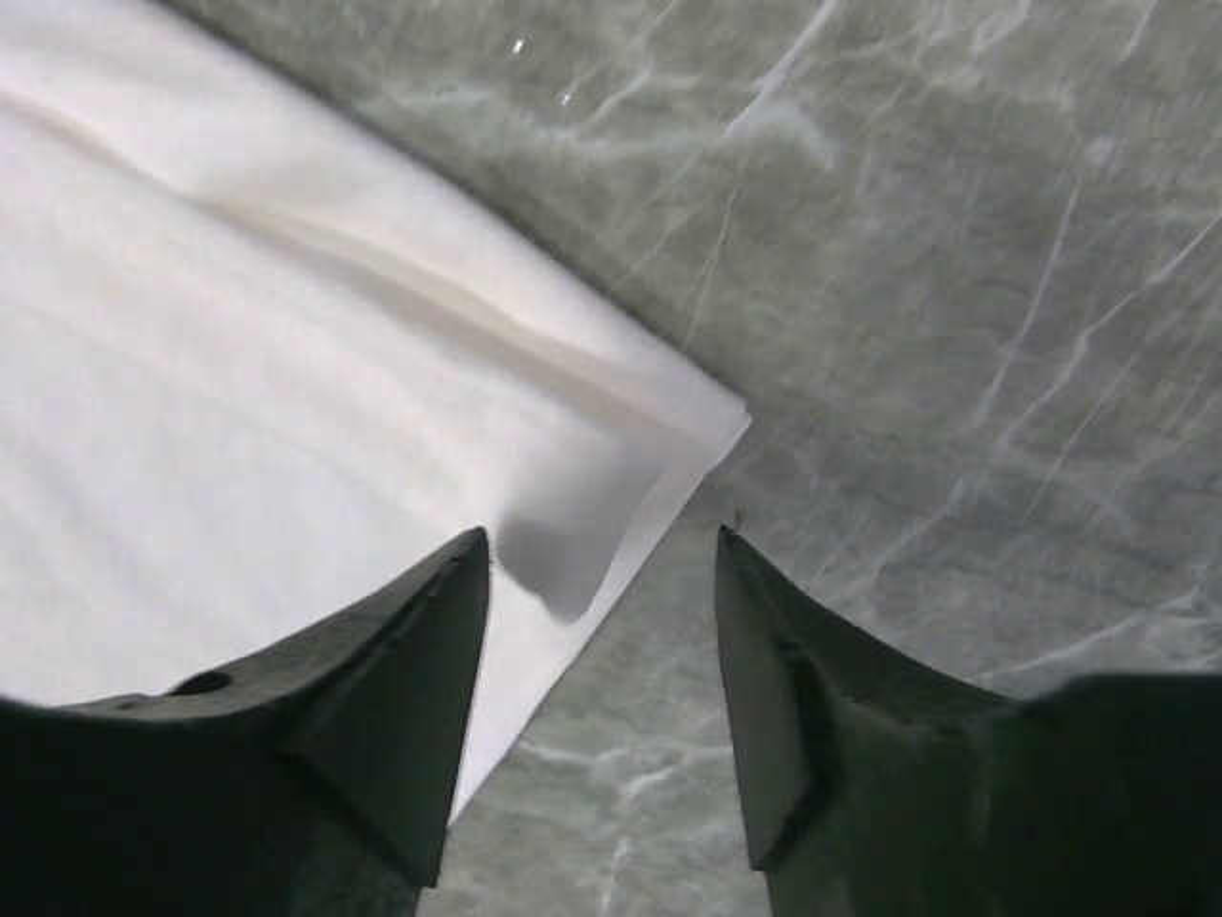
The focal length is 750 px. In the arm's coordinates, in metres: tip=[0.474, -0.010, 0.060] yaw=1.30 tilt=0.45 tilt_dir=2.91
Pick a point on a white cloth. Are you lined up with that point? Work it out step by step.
White cloth: at (291, 367)
Where the gripper would land: (610, 453)
Gap right in the image: about -0.078 m
Gap up in the image: about 0.022 m
Image right, in the arm's axes = (cos(yaw), sin(yaw)) = (cos(1.30), sin(1.30)) = (0.267, 0.964)
Image up, in the arm's axes = (-sin(yaw), cos(yaw)) = (-0.964, 0.267)
Move = gap right * image right + gap up * image up = -0.078 * (0.267, 0.964) + 0.022 * (-0.964, 0.267) = (-0.042, -0.069) m
Goal = tip + move = (0.474, -0.010) + (-0.042, -0.069) = (0.432, -0.079) m
Length of the move = sqrt((-0.042)^2 + (-0.069)^2) = 0.081 m
Lined up (within 0.02 m)? 0.081 >= 0.02, so no
